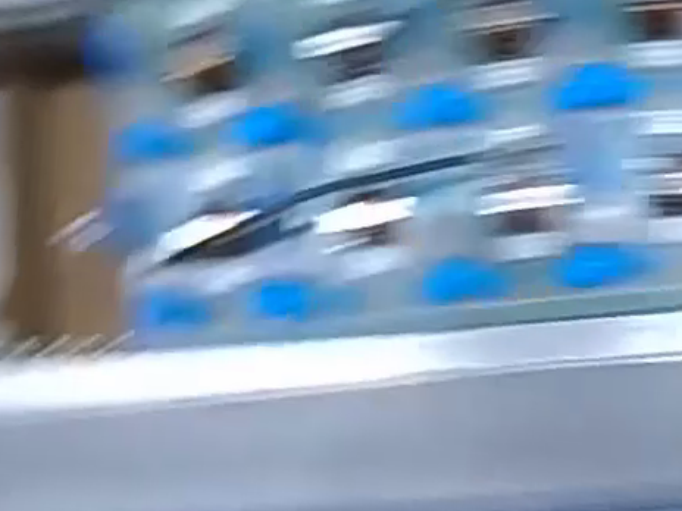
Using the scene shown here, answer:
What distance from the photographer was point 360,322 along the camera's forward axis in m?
0.273

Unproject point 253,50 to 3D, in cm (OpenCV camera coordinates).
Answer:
(-2.3, -5.5, 27.0)

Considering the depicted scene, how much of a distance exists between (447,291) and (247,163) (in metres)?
0.063

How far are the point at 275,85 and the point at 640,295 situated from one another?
0.110 metres

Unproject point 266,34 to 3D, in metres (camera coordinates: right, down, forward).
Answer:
(-0.020, -0.059, 0.270)

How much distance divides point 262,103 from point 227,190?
0.025 m

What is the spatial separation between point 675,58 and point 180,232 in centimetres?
13.7

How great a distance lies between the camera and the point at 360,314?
0.897ft

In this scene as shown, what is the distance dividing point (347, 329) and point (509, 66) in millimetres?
82

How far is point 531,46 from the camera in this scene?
0.264 m

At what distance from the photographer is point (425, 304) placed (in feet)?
0.887

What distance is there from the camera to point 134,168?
0.270m

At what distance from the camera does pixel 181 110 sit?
0.270 m

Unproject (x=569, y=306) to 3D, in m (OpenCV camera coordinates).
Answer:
(0.059, 0.013, 0.266)

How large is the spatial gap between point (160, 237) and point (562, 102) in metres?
0.111

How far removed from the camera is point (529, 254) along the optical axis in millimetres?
265

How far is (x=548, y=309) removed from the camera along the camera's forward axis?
26.6cm

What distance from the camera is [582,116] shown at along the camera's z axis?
0.261m
